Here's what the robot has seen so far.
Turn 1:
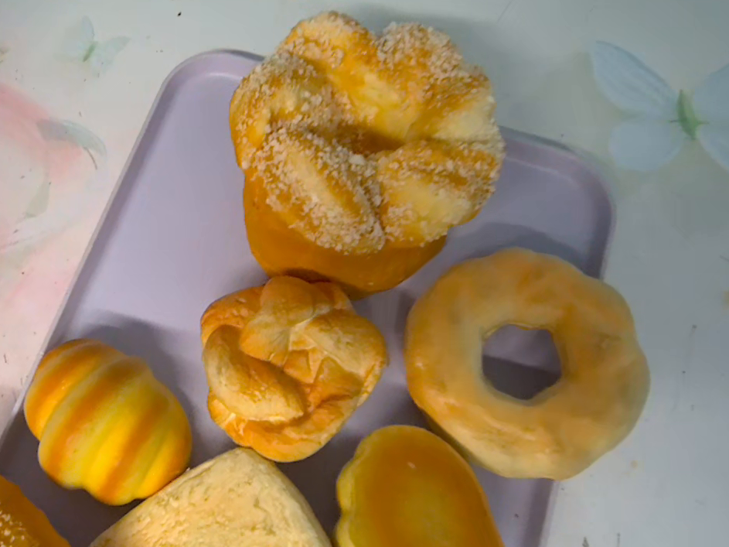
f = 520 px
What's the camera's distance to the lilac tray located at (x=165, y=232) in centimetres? Approximately 29.8cm.
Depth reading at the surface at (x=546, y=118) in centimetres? Approximately 35.9cm.
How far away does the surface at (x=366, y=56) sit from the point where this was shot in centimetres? Approximately 25.8cm.
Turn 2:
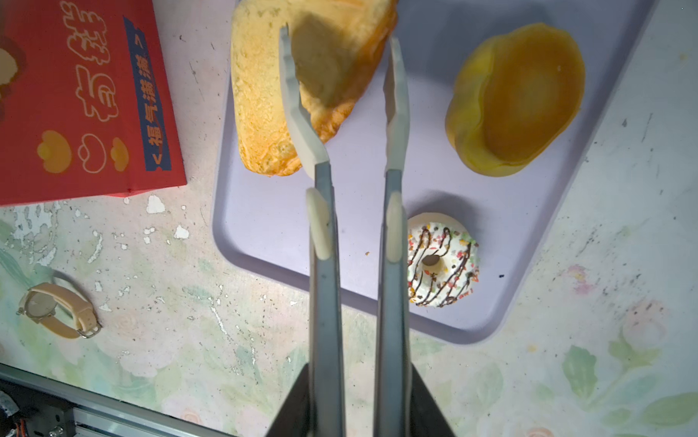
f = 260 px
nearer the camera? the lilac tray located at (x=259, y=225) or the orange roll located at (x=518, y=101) The orange roll.
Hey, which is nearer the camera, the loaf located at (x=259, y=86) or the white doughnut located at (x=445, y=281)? The loaf.
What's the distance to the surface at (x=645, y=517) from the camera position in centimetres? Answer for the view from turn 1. Approximately 29.2cm.
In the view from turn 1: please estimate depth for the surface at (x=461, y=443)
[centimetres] Approximately 26.2cm.
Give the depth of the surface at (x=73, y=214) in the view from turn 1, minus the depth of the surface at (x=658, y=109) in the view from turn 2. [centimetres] 11.6cm.
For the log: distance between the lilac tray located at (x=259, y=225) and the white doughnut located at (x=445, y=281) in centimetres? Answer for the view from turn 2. Approximately 16.8cm.
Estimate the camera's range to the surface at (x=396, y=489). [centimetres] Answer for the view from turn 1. Approximately 23.2cm.
